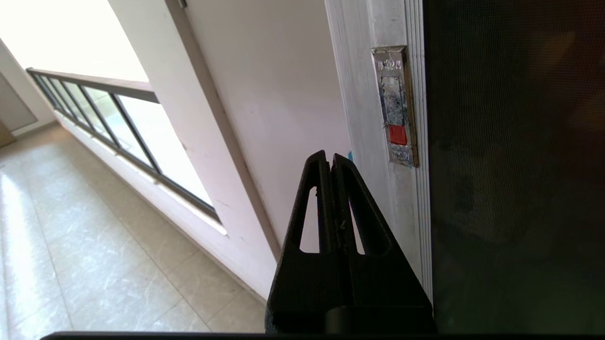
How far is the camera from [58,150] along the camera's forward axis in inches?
190.73

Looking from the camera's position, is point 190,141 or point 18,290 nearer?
point 190,141

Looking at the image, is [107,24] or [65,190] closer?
[107,24]

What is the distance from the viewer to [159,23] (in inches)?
31.63

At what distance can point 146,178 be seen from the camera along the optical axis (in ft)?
7.361

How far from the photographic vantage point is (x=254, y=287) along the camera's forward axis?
1648 millimetres

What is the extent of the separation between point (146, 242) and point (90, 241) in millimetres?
621

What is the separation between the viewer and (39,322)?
197.9 centimetres

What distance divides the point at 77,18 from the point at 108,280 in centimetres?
169.2

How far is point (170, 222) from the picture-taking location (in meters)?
2.489

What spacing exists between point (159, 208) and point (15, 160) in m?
4.245

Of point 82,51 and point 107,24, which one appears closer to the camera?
point 107,24

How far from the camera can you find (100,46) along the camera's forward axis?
63.96 inches

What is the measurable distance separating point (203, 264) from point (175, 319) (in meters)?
0.383

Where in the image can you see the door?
[515,165]

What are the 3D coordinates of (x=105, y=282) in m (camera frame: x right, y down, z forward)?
(-1.393, 0.799, 2.136)

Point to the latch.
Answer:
(395,106)

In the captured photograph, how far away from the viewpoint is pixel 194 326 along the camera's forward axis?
1.631 metres

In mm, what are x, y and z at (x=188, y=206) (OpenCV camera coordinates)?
(-668, 214, 1781)
